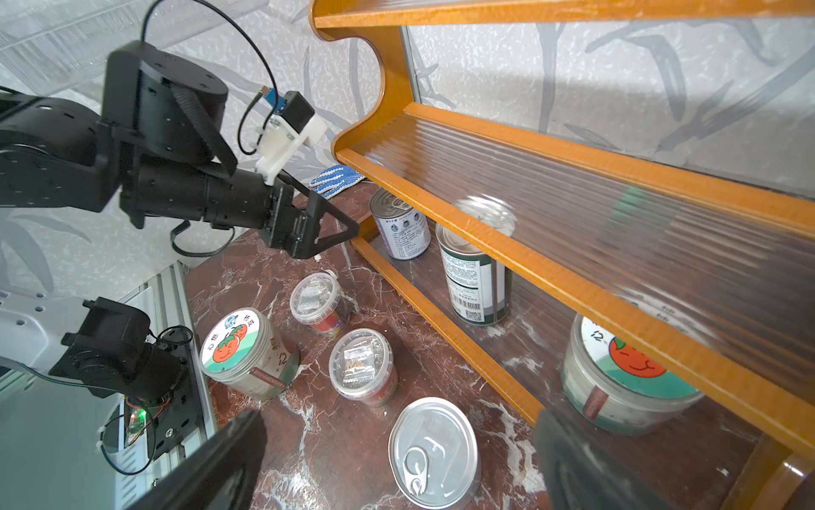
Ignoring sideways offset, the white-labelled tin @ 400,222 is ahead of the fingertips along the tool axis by 30.4 cm.
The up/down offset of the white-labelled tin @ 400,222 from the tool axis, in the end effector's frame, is 4.5 cm down.
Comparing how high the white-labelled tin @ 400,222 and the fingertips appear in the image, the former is higher.
